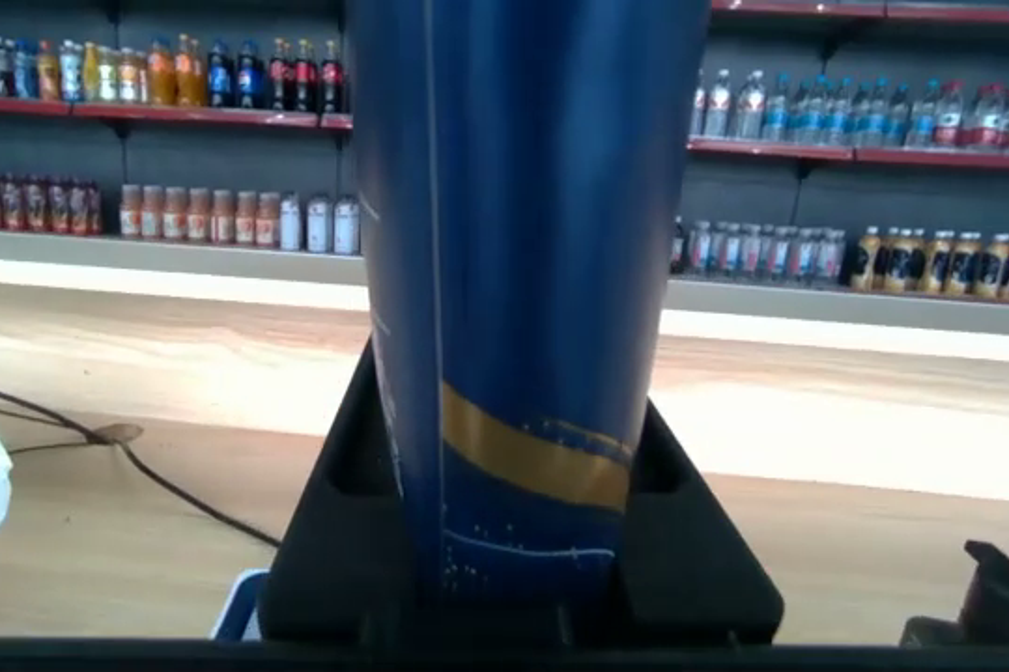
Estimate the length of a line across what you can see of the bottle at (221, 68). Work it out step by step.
Physical span ≈ 20.0 cm
Endpoints: (221, 42), (221, 107)
Span in pixels = 107 − 42 = 65 px
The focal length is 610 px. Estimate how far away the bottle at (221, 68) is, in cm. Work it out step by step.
Distance from the camera = focal length × physical span ÷ span in pixels = 610 × 20.0 ÷ 65 = 187.7 cm
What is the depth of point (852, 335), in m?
0.451
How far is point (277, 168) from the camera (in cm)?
206.4
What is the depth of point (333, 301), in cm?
51.0
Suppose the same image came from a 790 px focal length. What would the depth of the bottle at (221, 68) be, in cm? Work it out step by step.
Distance from the camera = focal length × physical span ÷ span in pixels = 790 × 20.0 ÷ 65 = 243.1 cm
